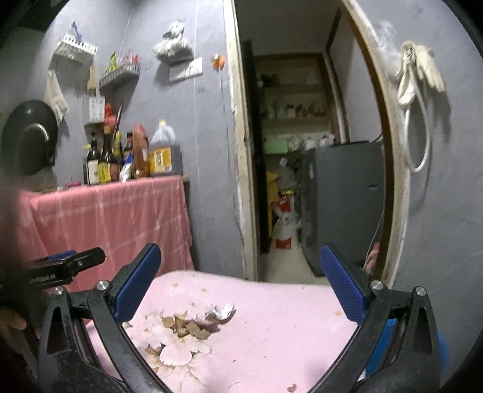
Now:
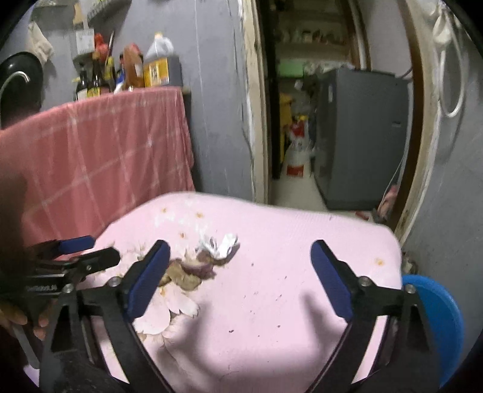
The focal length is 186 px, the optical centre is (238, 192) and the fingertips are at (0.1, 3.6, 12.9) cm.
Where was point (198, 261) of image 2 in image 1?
[207, 320]
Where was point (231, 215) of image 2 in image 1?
[229, 290]
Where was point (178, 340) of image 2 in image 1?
[199, 367]
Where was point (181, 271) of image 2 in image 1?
[196, 326]
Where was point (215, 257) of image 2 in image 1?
[219, 318]
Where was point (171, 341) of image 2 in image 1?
[194, 368]
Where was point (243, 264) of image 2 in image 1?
[239, 322]
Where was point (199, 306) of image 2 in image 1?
[211, 348]
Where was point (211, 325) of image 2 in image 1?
[220, 358]
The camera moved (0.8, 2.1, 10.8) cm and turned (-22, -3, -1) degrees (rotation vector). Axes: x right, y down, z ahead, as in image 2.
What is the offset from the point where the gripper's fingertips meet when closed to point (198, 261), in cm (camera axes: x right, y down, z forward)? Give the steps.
In image 1: (207, 320)
Lens distortion: too large to triangulate
Estimated depth ~ 19.5 cm
Right of the camera ~ -4.5 cm
Down from the camera ~ 7.7 cm
Offset = (right, down, depth) - fingertips = (-4.5, 7.7, 19.5) - (0.1, 3.6, 12.9) = (-4.6, 4.1, 6.6) cm
Would the fingertips close on that exact spot? no
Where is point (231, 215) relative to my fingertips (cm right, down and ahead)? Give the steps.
In image 1: (229, 290)
Lens distortion: too large to triangulate
Estimated depth ~ 28.6 cm
Right of the camera = (x - centre x) * depth / focal length = (231 - 238) * 28.6 / 186 = -1.1 cm
Down from the camera = (y - centre y) * depth / focal length = (215 - 192) * 28.6 / 186 = 3.5 cm
Offset = (right, down, depth) - fingertips = (-1.1, 3.5, 28.6) - (0.1, 3.6, 12.9) = (-1.2, -0.1, 15.7) cm
Would the fingertips close on that exact spot? no
